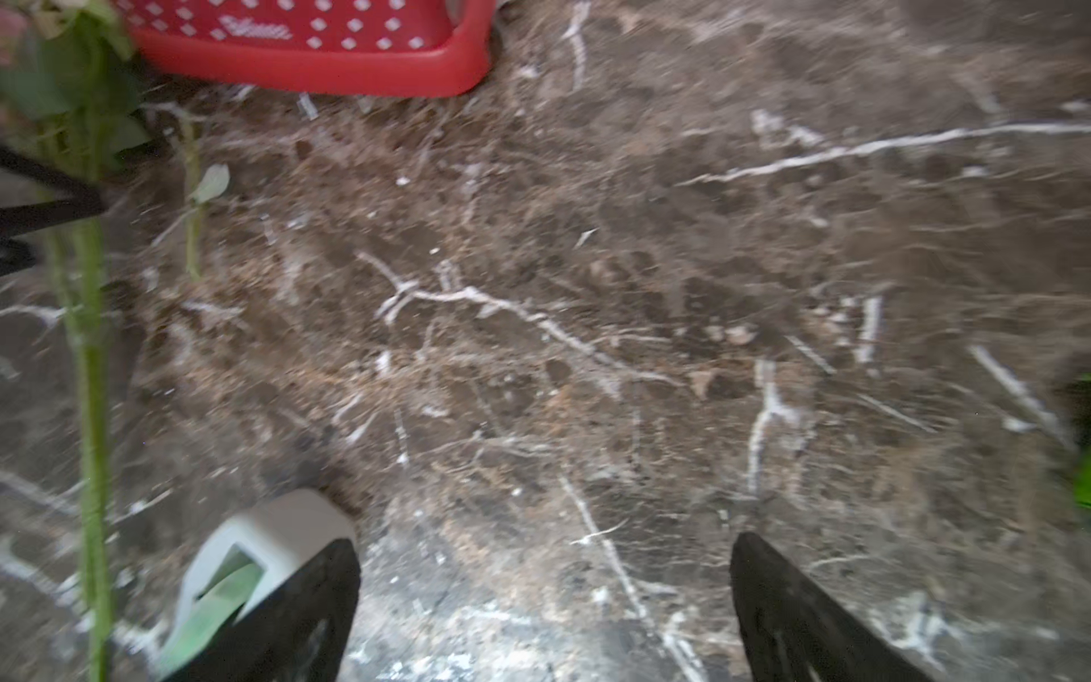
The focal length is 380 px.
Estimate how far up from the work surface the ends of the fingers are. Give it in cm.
13.1 centimetres.
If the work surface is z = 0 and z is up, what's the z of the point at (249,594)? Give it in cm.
4.8 centimetres.
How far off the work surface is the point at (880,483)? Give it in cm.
0.0 centimetres.
